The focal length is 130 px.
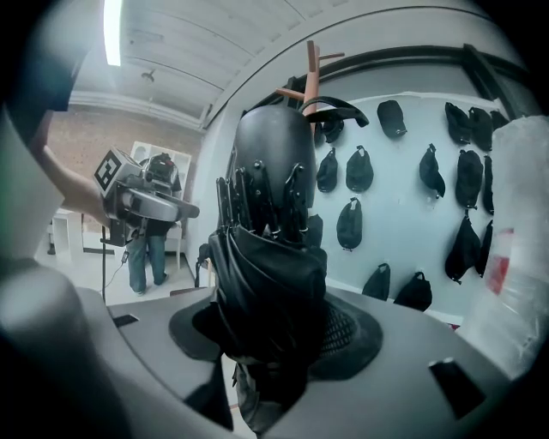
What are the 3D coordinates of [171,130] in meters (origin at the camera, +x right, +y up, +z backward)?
(-1.967, 1.689, -1.758)

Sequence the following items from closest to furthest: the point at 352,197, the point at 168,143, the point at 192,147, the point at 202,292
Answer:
the point at 202,292
the point at 352,197
the point at 168,143
the point at 192,147

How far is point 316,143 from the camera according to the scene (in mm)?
853

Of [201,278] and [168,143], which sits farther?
[168,143]

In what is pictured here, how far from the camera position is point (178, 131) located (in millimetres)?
1861

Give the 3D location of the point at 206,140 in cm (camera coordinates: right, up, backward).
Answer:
(-125.3, 145.2, -197.0)

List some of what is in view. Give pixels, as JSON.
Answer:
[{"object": "umbrella", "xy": [269, 256]}, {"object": "ceiling lamp", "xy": [111, 30]}]

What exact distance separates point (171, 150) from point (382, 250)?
9.451 feet

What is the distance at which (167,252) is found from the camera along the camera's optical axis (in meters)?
1.965

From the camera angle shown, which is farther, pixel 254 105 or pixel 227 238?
pixel 254 105

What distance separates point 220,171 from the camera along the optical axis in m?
1.590

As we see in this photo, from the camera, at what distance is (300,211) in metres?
0.087

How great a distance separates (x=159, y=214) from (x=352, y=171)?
2.603ft

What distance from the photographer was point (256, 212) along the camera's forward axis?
0.086m

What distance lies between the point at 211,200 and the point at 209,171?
36.7cm

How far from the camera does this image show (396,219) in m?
0.498

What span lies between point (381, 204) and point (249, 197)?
0.734 meters

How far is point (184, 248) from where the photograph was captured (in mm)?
2186
